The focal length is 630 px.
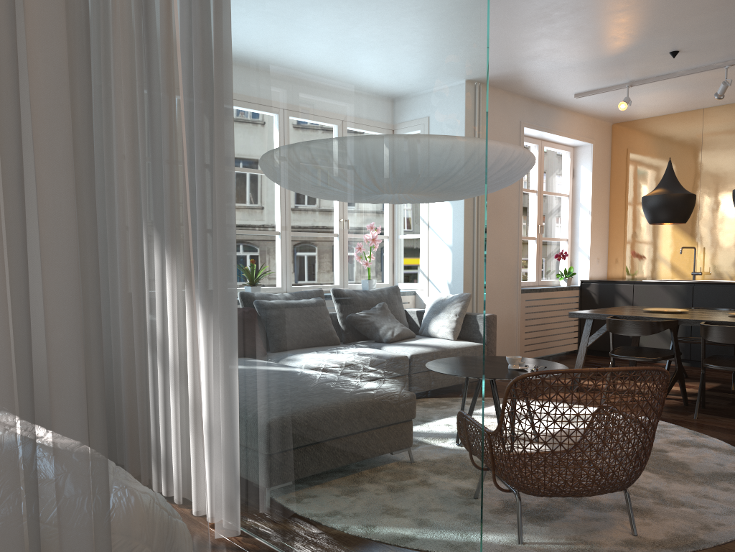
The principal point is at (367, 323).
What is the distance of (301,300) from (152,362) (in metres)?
1.20

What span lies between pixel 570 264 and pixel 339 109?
20.9ft

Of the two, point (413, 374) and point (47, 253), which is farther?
point (413, 374)

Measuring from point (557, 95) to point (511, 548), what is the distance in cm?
535

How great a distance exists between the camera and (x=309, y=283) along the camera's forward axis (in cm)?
218

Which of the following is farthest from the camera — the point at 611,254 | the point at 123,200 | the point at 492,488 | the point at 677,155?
the point at 611,254

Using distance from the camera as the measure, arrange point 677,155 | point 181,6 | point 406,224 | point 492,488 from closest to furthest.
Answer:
point 406,224
point 181,6
point 492,488
point 677,155

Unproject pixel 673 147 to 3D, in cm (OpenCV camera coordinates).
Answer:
(352, -202, 731)

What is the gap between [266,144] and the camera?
7.59ft

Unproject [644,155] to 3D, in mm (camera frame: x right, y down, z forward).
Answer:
(3295, -2000, 7558)

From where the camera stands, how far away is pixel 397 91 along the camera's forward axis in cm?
182

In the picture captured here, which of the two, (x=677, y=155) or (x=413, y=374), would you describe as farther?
(x=677, y=155)

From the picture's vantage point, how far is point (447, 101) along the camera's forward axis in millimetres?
1685

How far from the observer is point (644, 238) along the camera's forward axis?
7620 millimetres

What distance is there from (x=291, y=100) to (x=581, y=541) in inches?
77.9

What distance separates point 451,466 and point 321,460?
0.60 m

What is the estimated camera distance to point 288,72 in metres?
2.19

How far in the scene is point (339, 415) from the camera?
2.11 metres

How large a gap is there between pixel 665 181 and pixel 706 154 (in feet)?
7.82

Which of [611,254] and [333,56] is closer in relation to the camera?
[333,56]

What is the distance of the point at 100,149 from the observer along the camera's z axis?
1018 mm

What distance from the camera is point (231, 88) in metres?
2.33

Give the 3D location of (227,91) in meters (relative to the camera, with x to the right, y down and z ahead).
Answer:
(-0.51, -0.85, 2.33)
